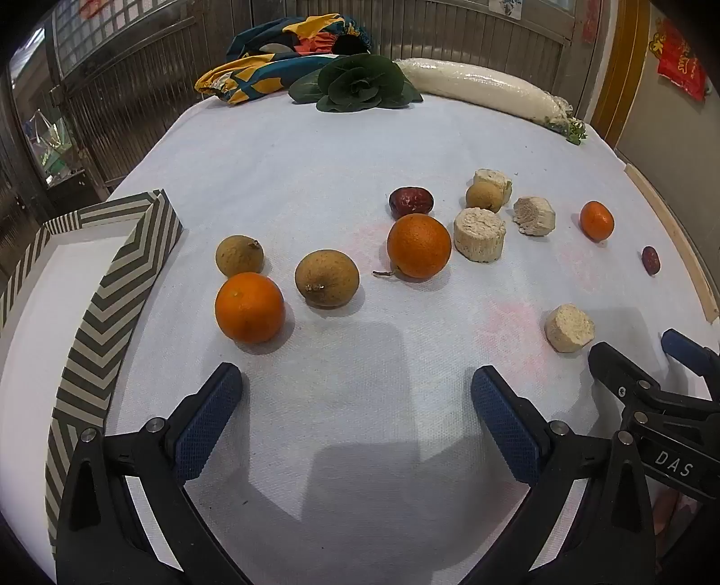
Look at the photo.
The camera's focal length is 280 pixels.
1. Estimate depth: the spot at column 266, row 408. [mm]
Depth: 104 mm.
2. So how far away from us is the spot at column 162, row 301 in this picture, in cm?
About 13.3 cm from the camera.
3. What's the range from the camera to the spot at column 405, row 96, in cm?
That's 28.4 cm.
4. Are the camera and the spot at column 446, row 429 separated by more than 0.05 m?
Yes.
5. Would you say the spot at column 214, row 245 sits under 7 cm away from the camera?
No.
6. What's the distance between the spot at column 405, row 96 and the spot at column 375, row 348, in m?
My estimate is 0.325 m.
